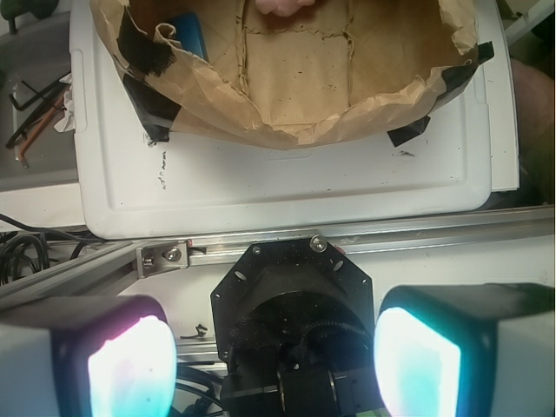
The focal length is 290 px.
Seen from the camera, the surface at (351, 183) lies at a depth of 10.8 inches.
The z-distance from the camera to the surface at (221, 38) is 10.8 inches.
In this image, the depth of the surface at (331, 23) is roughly 10.7 inches.
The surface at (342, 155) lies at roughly 10.9 inches from the camera.
